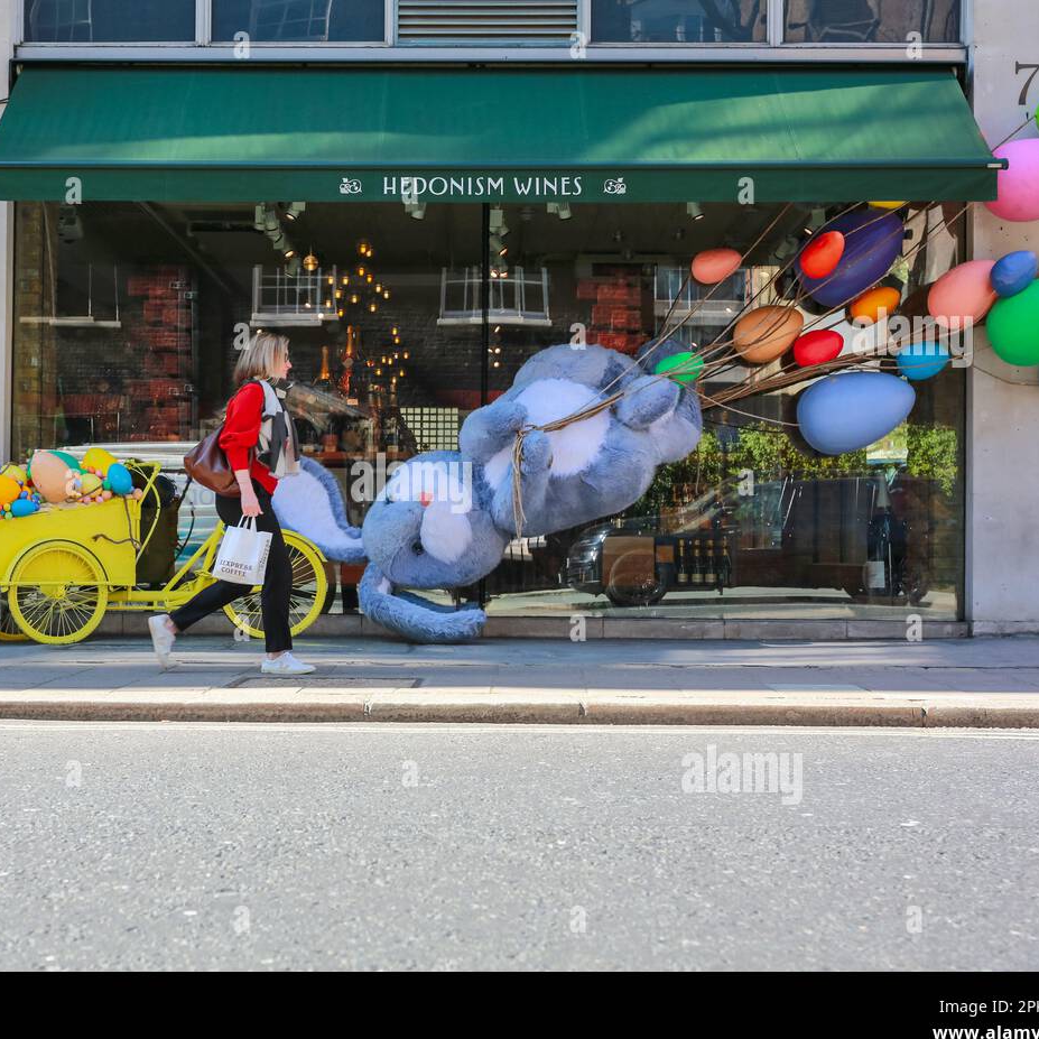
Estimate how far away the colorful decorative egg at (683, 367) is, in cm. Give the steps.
Opposite edges: (655, 367), (704, 367)
Actual size ≈ 37.5 cm
Apparent size = 704 - 655 = 49 px
Focal length ≈ 1340 px
Depth = focal length × actual size / apparent size = 1340 × 37.5 / 49 = 1025.5 cm
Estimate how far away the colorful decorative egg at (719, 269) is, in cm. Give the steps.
Opposite edges: (690, 266), (741, 266)
Actual size ≈ 38.8 cm
Apparent size = 741 - 690 = 51 px
Depth = focal length × actual size / apparent size = 1340 × 38.8 / 51 = 1019.5 cm
